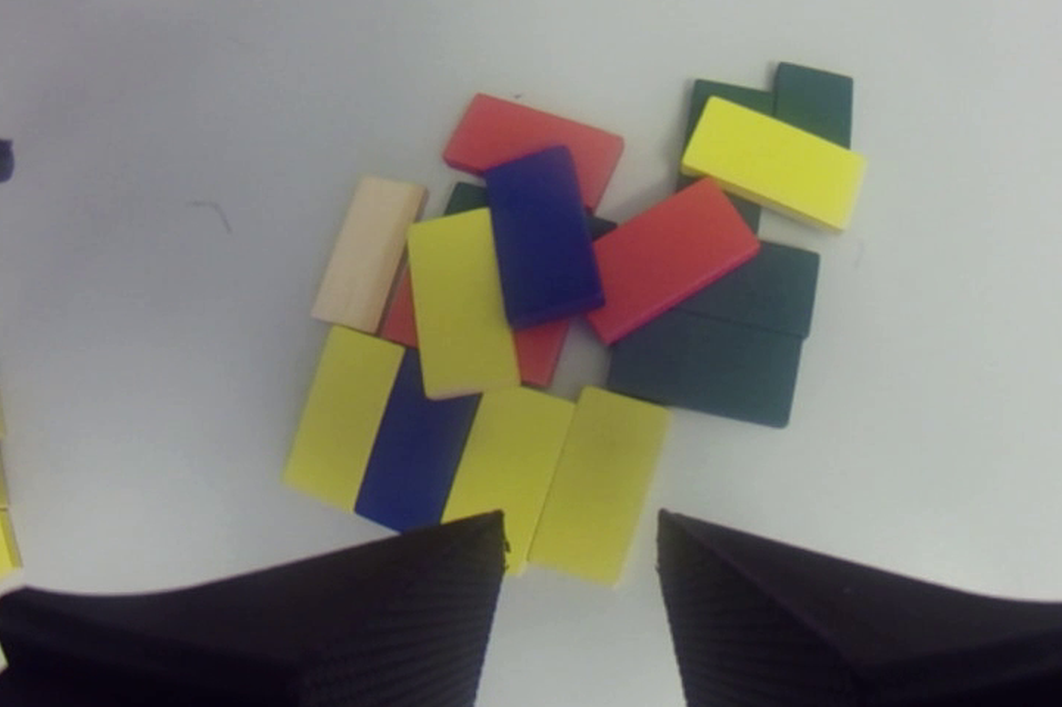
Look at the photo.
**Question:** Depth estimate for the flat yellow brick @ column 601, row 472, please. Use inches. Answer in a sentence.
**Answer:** From where the picture was taken, the flat yellow brick @ column 601, row 472 is about 5.8 inches away.

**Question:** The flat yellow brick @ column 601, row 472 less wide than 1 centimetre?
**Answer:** no

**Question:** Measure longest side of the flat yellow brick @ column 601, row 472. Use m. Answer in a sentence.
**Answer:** From one end to the other, the flat yellow brick @ column 601, row 472 is roughly 0.041 metres.

